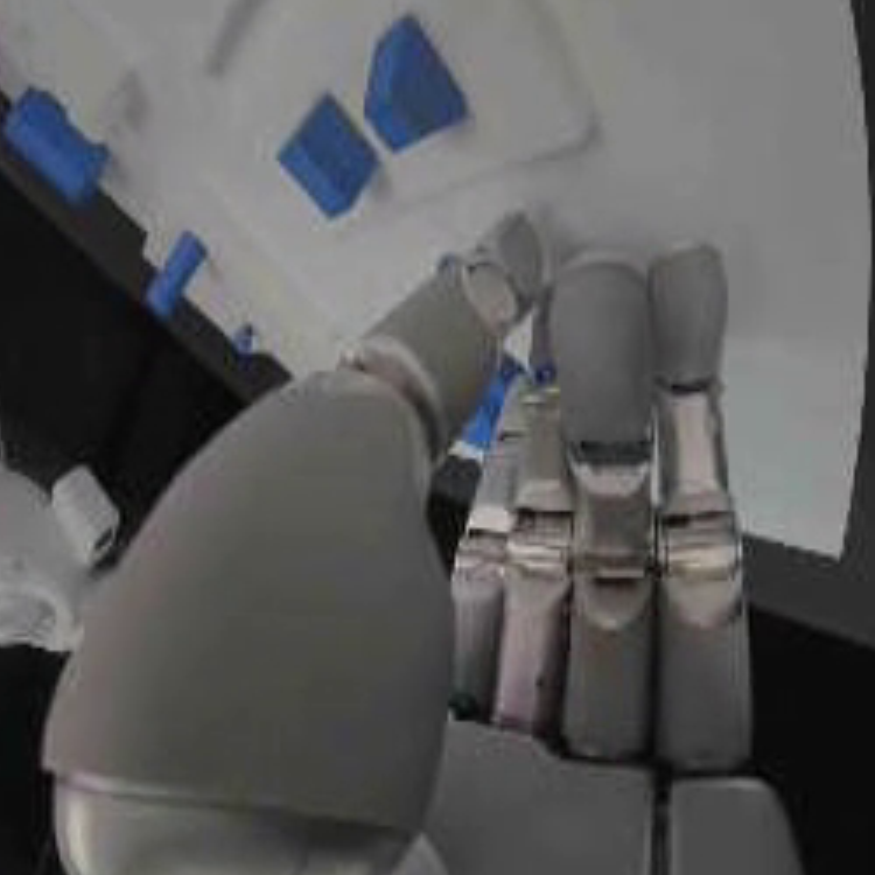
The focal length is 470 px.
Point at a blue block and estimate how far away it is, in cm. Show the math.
Location: (411, 92)
Opposite edges: (379, 43), (431, 134)
Apparent size = √((431 − 379)² + (134 − 43)²) = 105 px
Real size ≈ 1.9 cm
Distance from the camera = focal length × real size / apparent size = 470 × 1.9 / 105 = 8.5 cm
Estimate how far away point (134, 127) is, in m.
0.194
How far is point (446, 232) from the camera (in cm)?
14.5
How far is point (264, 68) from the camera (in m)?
0.116
